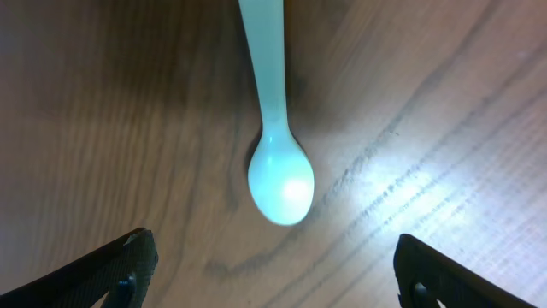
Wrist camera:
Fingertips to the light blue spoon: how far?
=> roughly 51 mm
